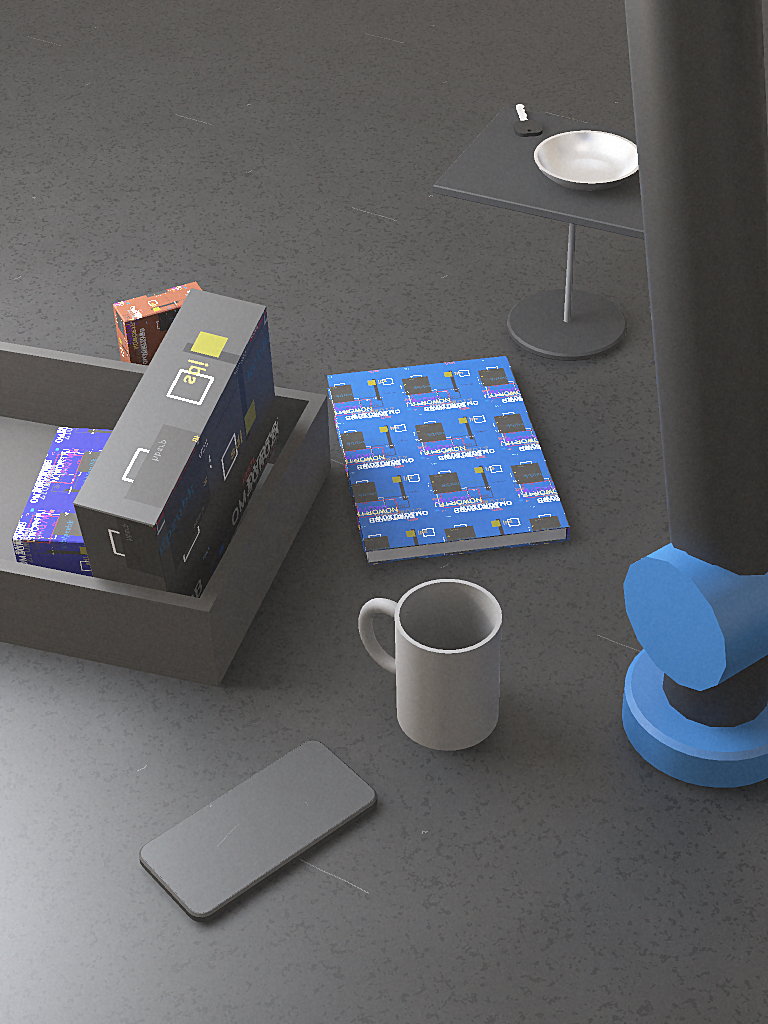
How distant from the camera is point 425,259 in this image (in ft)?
5.353

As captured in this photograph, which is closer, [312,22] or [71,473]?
[71,473]

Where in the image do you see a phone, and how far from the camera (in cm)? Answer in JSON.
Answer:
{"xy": [257, 830], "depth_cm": 108.9}

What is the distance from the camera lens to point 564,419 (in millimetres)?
1431

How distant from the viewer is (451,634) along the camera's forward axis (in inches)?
46.13

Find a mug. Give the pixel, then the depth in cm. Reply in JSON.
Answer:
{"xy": [437, 680], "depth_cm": 110.5}

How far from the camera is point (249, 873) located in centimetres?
106.3

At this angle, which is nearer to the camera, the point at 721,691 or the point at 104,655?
the point at 721,691

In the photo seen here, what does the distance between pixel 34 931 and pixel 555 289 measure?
803mm

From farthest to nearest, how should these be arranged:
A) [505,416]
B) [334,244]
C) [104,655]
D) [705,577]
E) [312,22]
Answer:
[312,22]
[334,244]
[505,416]
[104,655]
[705,577]

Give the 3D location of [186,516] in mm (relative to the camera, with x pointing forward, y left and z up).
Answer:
(1163, 137, -3)

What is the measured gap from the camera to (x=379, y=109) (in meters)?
1.874

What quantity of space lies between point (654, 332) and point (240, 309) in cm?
35.1

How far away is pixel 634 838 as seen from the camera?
108.8 centimetres

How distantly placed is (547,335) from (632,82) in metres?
0.598

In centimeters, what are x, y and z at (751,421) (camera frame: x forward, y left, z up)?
(98.5, -21.6, 5.3)

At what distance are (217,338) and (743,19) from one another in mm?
467

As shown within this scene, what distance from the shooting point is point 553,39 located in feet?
6.570

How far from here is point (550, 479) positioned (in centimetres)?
134.7
